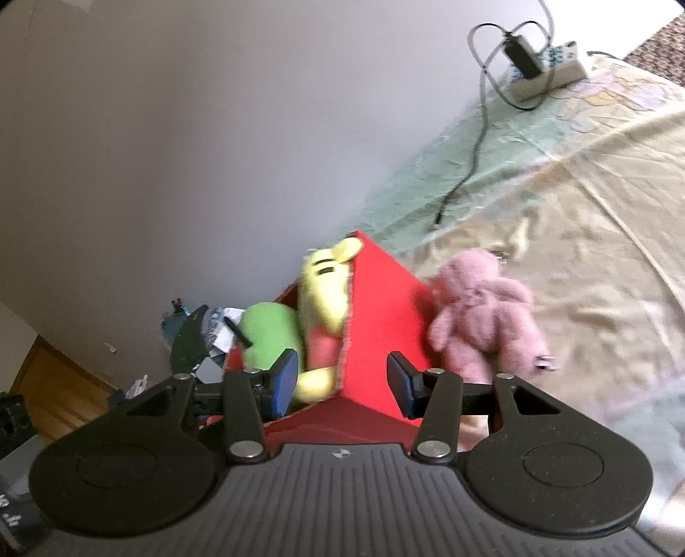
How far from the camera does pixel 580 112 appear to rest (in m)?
0.300

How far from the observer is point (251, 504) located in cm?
4.1

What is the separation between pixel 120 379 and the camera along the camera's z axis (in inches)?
73.61

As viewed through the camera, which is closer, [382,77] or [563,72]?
[563,72]

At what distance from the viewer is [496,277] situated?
27.8cm

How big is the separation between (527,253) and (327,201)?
21.47 inches

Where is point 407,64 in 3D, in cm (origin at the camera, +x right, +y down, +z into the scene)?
(12.4, -42.3, 51.8)

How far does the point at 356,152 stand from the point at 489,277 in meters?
0.488

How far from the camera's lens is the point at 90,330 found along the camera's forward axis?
141.1 cm

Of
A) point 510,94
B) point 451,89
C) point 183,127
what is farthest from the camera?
point 183,127

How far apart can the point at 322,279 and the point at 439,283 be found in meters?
0.119

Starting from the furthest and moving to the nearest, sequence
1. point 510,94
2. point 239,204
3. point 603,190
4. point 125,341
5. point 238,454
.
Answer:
point 125,341 > point 239,204 > point 510,94 > point 603,190 > point 238,454

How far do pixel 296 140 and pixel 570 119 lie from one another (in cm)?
54.7

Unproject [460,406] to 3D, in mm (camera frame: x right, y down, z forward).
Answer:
(29, 32, 73)

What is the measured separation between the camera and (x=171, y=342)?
1.179 metres

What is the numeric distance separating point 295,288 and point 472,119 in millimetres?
475

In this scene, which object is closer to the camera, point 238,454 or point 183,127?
point 238,454

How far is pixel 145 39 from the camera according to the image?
46.4 cm

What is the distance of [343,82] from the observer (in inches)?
21.97

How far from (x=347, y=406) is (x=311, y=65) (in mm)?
616

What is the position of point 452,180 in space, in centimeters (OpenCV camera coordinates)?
(18.0, -16.4, 49.1)

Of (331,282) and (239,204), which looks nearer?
(331,282)

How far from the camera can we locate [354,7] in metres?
0.442
